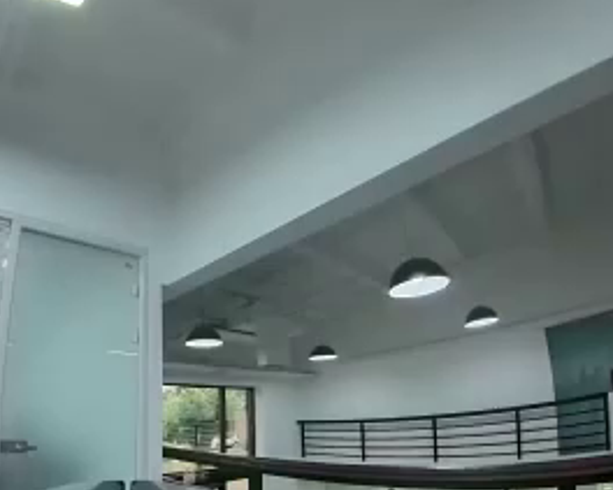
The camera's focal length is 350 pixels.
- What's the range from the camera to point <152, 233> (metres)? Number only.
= 2.53
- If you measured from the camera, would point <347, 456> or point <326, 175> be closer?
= point <326, 175>
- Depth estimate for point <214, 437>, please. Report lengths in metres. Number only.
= 6.65
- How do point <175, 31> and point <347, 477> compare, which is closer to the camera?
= point <347, 477>
